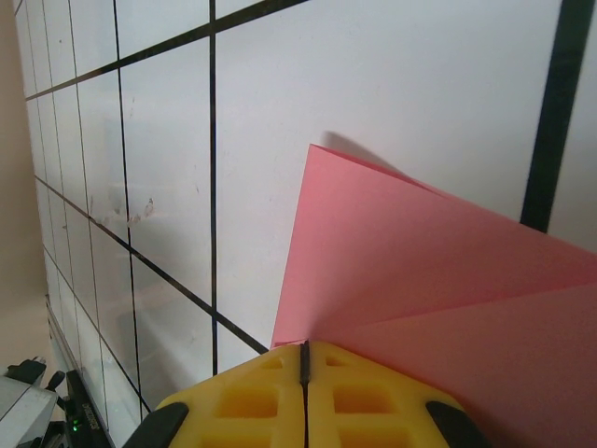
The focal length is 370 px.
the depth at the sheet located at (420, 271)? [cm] 6.8 centimetres
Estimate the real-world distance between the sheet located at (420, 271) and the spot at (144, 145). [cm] 15.2 centimetres
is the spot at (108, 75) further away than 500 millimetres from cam No
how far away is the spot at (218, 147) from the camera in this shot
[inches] 4.9 inches
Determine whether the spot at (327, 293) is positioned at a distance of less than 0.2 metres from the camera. Yes
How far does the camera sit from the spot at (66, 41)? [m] 0.271 metres
